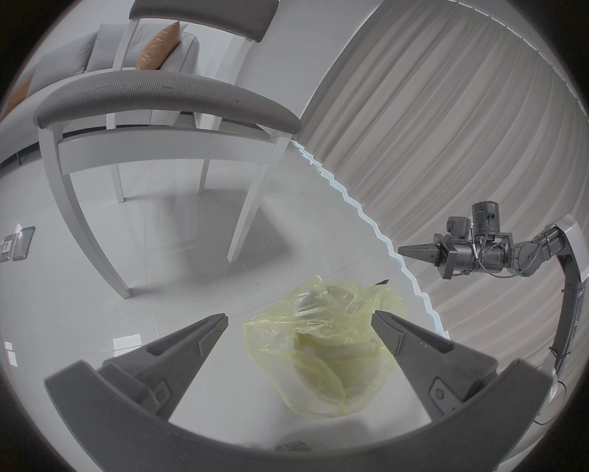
The actual distance between the spot at pixel (x=205, y=214) and the spot at pixel (x=273, y=189) is close to 46.0 centimeters.
In this image, the spot at pixel (x=273, y=189) is behind the spot at pixel (x=205, y=214) by roughly 35.2 centimeters.
The spot at pixel (x=370, y=224) lies at a distance from the spot at pixel (x=349, y=172) of about 55.0 centimeters.
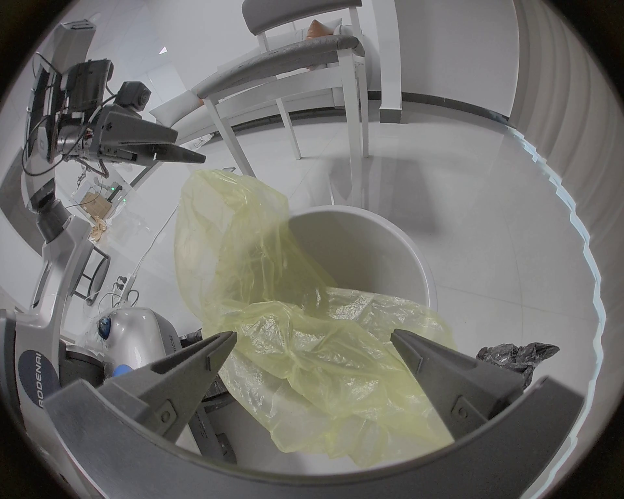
The actual distance between the spot at pixel (x=435, y=249) and the spot at pixel (x=300, y=124) is close to 128.8 centimeters.
In this image, the spot at pixel (x=169, y=235) is behind the spot at pixel (x=435, y=249) by roughly 33.5 centimeters.
The spot at pixel (x=448, y=183) lies at a distance from the spot at pixel (x=455, y=295) of about 44.2 centimeters.
